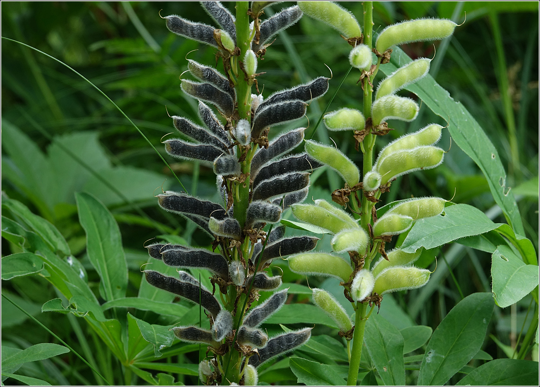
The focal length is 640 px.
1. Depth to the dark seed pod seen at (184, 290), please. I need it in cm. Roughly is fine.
30 centimetres
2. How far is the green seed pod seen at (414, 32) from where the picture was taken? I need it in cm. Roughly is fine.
29 centimetres
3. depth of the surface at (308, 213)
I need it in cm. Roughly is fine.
28 centimetres
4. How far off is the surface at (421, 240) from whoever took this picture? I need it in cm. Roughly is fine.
29 centimetres
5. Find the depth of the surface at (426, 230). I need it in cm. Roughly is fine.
30 centimetres
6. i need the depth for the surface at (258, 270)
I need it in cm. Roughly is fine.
30 centimetres
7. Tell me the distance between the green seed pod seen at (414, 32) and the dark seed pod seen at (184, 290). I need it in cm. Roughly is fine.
16 centimetres
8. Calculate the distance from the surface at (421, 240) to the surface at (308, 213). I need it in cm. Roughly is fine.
6 centimetres
